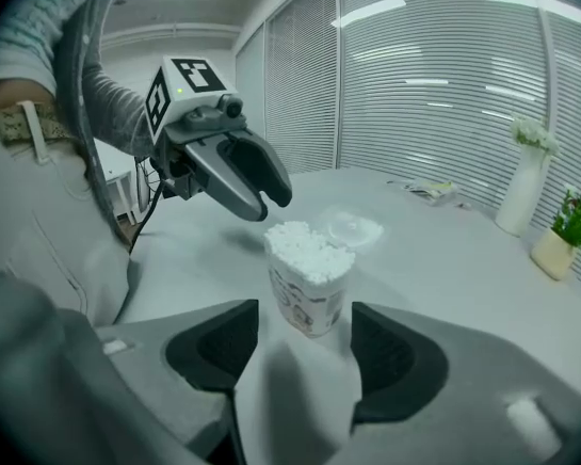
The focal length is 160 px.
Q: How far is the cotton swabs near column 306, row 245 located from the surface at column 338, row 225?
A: approximately 19.3 cm
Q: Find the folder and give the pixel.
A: no folder in this image
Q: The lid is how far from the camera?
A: approximately 26.6 cm
